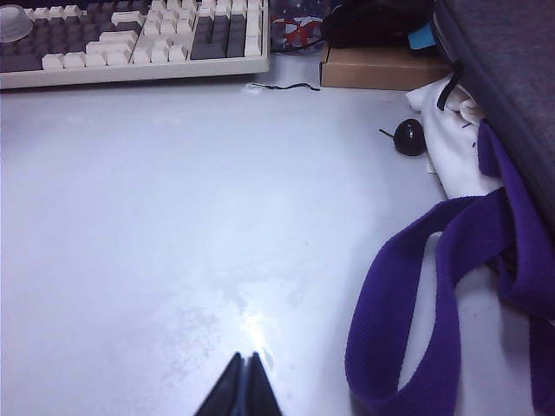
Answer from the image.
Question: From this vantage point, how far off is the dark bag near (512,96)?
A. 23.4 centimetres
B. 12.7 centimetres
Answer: A. 23.4 centimetres

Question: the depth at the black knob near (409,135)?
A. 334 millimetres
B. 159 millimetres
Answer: A. 334 millimetres

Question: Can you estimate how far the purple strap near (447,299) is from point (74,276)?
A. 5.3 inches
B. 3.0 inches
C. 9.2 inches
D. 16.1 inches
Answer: C. 9.2 inches

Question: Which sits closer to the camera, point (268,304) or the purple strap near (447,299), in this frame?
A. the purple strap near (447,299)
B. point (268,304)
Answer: A. the purple strap near (447,299)

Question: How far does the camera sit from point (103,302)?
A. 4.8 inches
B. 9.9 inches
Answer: B. 9.9 inches

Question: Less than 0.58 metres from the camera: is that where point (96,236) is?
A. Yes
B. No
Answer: A. Yes

